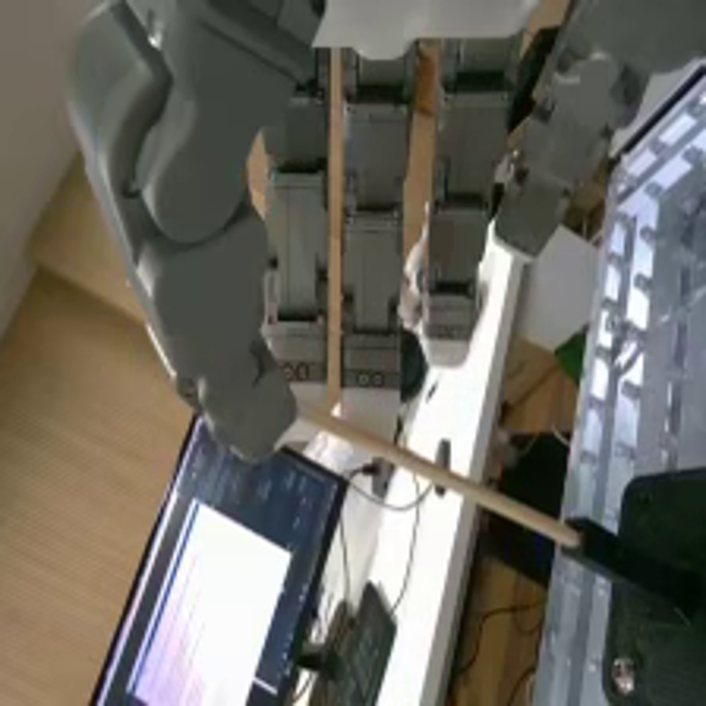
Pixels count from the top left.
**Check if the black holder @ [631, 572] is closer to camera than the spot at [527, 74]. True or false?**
true

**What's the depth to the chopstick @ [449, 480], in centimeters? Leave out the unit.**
15.1

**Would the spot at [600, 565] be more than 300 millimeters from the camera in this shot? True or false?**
false

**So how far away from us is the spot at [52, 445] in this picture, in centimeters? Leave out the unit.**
232.7

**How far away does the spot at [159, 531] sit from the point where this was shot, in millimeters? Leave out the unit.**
822

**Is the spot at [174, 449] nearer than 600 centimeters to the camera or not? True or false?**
true

